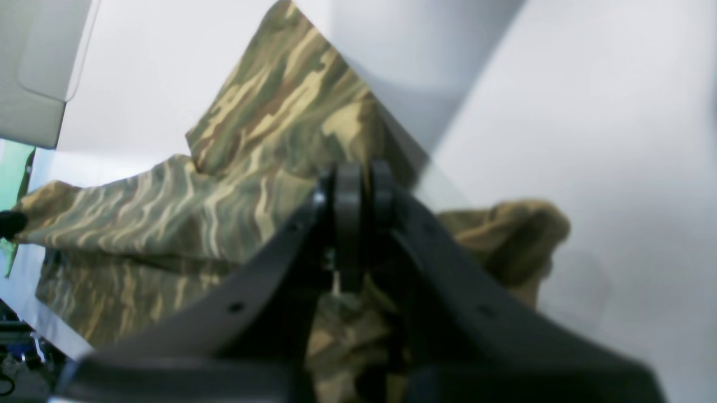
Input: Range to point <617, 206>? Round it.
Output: 5 inches
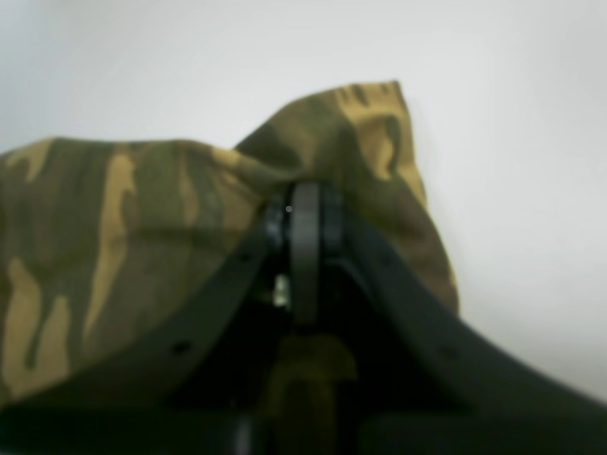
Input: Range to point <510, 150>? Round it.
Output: 4 inches
